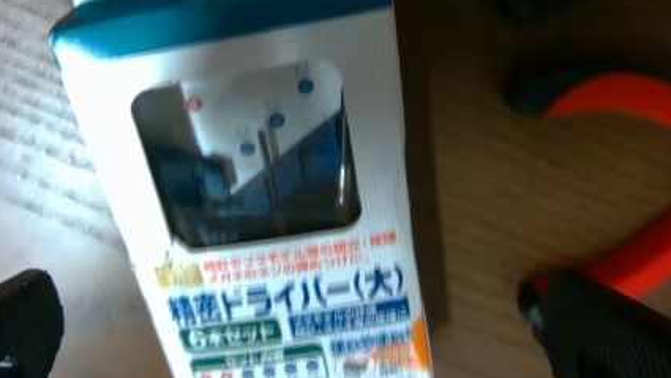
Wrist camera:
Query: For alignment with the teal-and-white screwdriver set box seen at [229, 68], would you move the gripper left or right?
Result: left
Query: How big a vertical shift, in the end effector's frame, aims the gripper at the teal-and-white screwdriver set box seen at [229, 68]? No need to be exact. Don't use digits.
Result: up thirty-four millimetres
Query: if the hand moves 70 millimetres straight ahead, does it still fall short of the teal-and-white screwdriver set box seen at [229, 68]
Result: no
